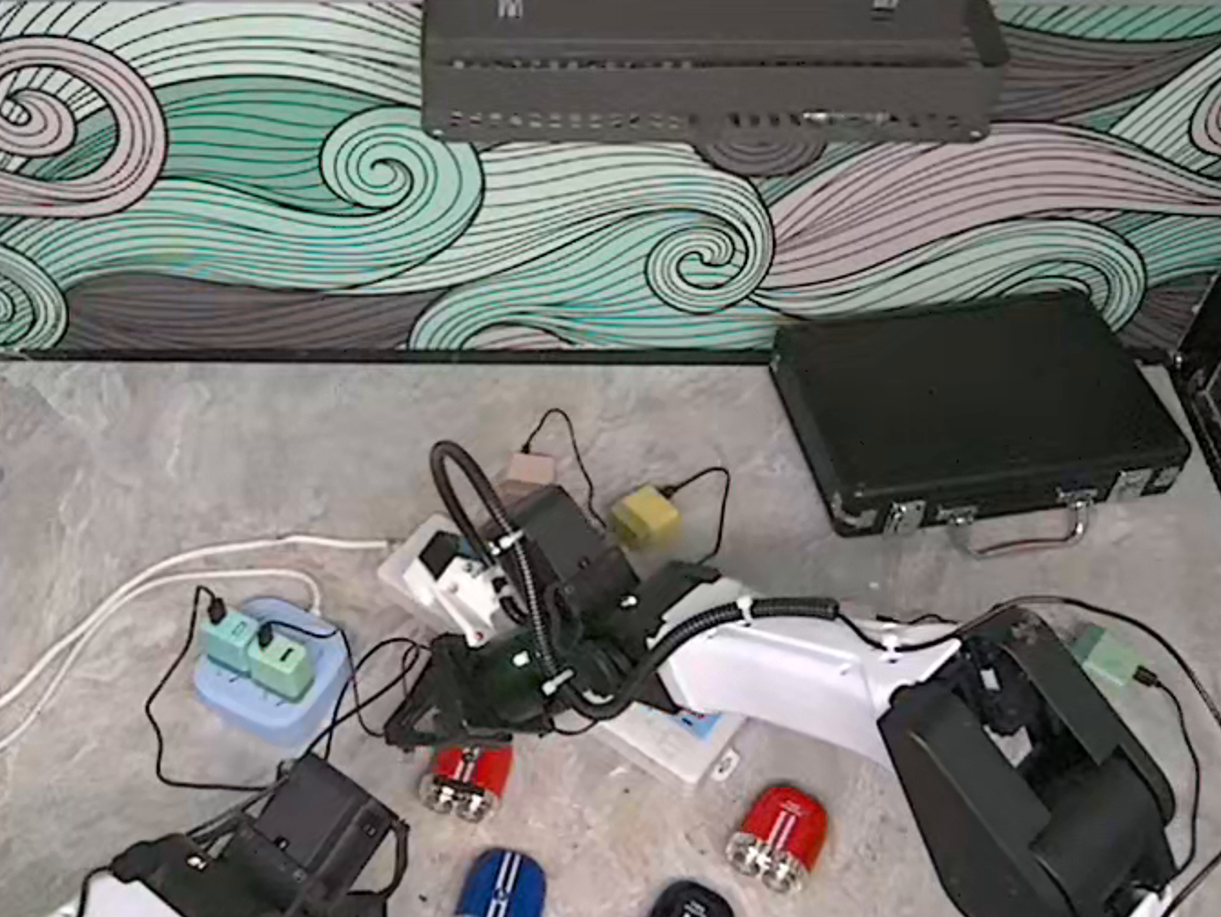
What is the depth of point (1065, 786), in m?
0.574
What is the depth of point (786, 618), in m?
0.677
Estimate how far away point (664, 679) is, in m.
0.729
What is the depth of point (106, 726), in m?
0.991
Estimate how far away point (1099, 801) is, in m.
0.570
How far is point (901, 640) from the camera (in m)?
0.606
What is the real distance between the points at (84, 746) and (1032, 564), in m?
0.764
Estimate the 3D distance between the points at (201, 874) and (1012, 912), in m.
0.368
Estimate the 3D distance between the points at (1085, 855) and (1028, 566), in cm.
56.8
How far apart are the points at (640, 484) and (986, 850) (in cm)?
61.6
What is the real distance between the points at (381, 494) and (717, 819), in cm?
39.6
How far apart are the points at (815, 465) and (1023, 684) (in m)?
0.540
